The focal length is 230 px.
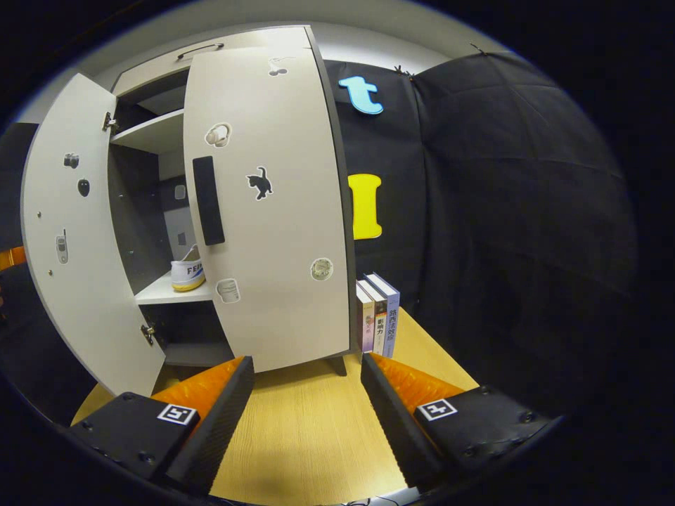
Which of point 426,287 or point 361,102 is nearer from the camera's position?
point 361,102

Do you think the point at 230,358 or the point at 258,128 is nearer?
the point at 258,128

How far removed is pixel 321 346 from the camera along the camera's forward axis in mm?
455

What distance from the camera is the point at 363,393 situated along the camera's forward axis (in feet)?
1.441

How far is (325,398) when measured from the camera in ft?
1.414

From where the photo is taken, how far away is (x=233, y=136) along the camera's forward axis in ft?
0.944

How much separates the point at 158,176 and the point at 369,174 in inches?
30.30

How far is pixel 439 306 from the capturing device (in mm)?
966

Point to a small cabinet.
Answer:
(266, 211)

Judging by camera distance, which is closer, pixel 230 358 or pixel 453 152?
pixel 230 358

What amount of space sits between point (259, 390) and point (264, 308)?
0.297 meters

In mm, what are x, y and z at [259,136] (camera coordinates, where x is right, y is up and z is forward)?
(-118, 218, 304)

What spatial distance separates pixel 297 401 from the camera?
16.49 inches

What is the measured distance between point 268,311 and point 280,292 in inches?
1.96

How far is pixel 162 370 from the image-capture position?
17.66 inches

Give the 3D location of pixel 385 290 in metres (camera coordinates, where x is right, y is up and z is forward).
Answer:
(0.127, -0.109, 0.565)

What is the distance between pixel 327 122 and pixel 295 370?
66.9 centimetres

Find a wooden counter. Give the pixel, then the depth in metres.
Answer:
(309, 421), 0.356 metres

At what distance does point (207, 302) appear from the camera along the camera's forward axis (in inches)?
26.26
